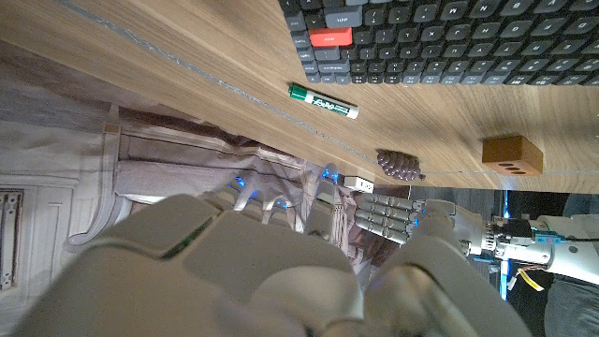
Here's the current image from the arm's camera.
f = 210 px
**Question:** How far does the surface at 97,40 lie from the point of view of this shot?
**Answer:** 0.31 m.

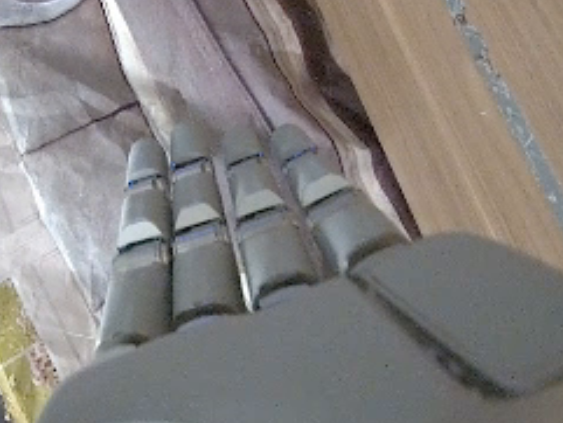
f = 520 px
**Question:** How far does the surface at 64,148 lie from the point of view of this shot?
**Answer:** 0.54 m.

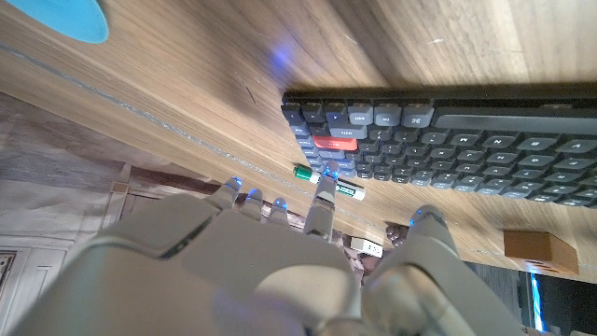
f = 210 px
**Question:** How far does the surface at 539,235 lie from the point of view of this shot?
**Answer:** 0.31 m.

